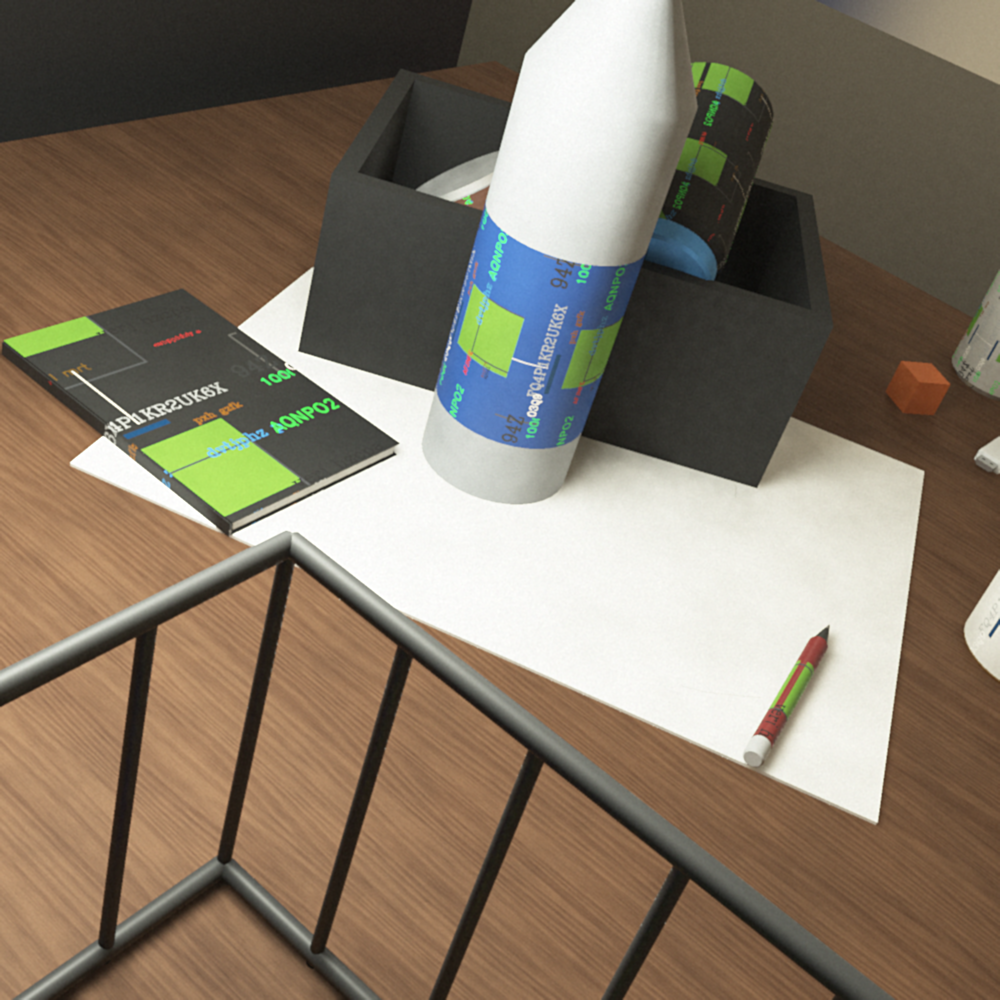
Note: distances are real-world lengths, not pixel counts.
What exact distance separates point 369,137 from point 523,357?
0.206 metres

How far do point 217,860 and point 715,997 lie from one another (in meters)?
0.204

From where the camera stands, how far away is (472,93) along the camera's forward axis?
2.951 feet

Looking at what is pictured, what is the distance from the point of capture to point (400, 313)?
0.784m

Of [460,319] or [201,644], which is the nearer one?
[201,644]

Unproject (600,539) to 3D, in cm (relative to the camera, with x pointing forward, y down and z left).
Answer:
(73.6, 2.2, -5.7)

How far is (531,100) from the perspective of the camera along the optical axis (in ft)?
2.037

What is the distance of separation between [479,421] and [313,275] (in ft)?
0.495

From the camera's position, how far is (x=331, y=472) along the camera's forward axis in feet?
2.316

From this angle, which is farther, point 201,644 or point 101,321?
point 101,321

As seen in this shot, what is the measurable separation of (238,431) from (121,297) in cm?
16.0

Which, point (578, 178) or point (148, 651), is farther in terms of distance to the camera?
point (578, 178)

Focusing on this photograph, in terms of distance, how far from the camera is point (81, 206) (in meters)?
0.887

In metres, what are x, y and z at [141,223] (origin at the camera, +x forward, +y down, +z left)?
(0.890, -0.189, 0.245)

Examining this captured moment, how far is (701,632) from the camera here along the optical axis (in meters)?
0.694

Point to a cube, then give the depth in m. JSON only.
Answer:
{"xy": [917, 388], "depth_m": 0.945}

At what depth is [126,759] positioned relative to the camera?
400 millimetres

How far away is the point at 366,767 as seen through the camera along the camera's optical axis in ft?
1.371

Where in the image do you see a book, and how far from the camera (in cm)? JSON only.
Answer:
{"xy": [202, 407], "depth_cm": 72.2}
